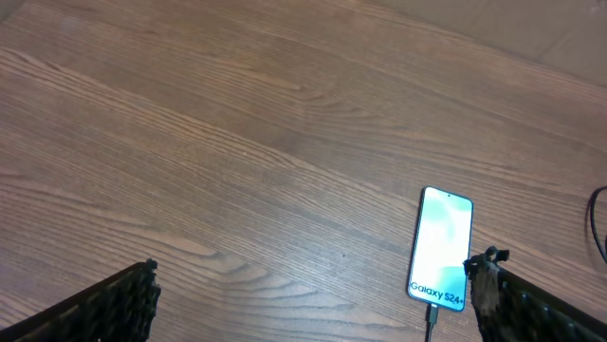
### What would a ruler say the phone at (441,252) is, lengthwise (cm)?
15.5 cm

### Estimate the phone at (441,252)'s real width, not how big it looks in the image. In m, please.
0.076 m

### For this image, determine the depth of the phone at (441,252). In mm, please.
416 mm

